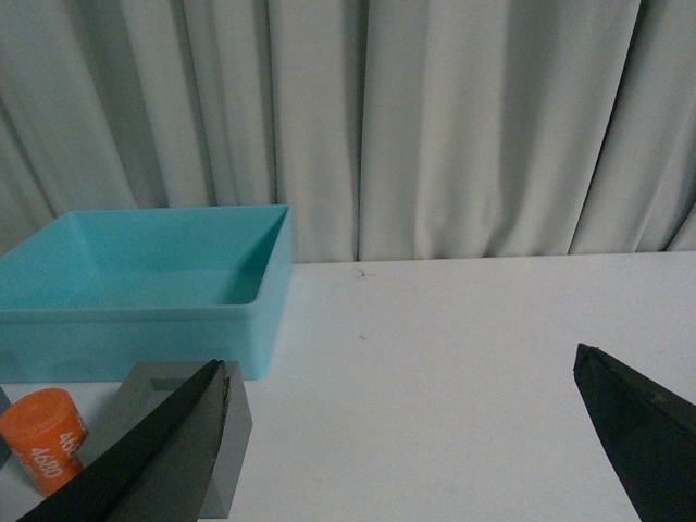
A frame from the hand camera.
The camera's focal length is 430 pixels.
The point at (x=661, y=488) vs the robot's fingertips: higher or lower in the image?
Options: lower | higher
lower
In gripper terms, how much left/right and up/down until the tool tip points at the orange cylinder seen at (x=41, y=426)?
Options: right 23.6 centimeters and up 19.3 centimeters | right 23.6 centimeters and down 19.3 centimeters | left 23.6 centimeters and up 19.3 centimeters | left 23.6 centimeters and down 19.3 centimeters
left 23.6 centimeters and down 19.3 centimeters
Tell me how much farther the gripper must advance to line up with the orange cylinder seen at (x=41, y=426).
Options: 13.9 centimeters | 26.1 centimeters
13.9 centimeters
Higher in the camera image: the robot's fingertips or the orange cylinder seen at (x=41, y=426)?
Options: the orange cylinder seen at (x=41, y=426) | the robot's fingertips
the robot's fingertips
